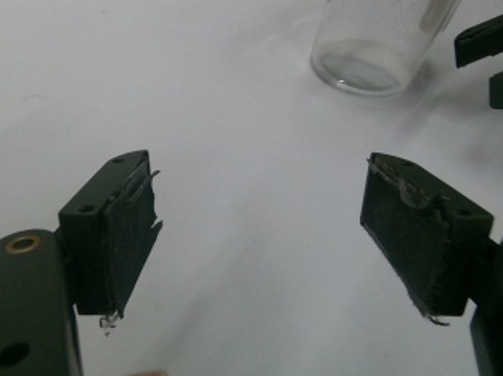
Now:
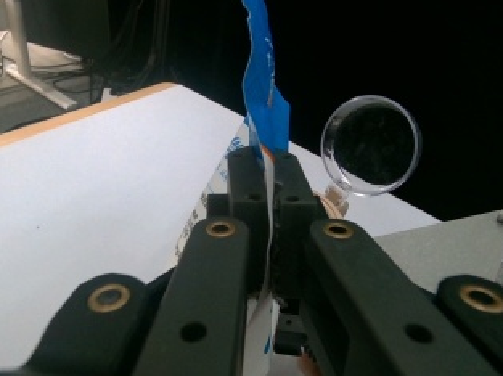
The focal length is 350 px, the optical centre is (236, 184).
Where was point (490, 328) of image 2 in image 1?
on the gripper
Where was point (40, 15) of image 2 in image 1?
out of view
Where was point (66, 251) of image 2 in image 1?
[134, 30]
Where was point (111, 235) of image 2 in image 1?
[181, 21]
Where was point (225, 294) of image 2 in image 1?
on the gripper
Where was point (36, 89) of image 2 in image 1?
out of view
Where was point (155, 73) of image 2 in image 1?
out of view
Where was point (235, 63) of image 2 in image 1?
out of view
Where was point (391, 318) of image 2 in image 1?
on the gripper
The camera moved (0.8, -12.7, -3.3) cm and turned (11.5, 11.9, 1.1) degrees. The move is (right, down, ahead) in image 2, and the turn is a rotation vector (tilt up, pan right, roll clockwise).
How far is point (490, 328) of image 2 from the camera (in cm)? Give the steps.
In image 1: it moves with the camera, so can't triangulate
Depth by eye ~ 5.4 cm
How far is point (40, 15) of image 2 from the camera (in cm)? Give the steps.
In image 1: out of view, so can't triangulate
Depth by eye ~ 172.2 cm
